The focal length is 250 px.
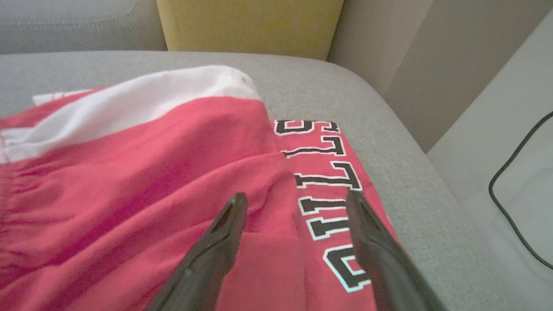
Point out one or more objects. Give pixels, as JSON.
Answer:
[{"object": "black cable", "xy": [506, 212]}]

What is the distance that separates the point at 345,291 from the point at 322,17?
1.466 feet

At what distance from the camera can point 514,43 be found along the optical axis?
0.380m

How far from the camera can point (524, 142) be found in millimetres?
352

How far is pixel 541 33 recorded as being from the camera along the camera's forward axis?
14.25 inches

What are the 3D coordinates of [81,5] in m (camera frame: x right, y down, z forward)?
(-0.314, -0.241, 0.421)

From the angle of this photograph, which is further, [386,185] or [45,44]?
[45,44]

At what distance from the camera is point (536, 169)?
0.358 m

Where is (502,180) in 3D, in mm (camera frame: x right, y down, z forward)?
(409, 43, 407)

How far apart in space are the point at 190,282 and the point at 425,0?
39.2 cm

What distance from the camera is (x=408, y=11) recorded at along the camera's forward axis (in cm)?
33.3

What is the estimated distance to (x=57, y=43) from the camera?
0.407 m

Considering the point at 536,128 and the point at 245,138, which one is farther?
the point at 536,128

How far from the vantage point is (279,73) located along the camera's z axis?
12.95 inches

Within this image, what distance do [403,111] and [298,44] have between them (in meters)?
0.225

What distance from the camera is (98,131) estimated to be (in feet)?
0.382

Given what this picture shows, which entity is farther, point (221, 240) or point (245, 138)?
point (245, 138)

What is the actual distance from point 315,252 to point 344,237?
0.86 inches
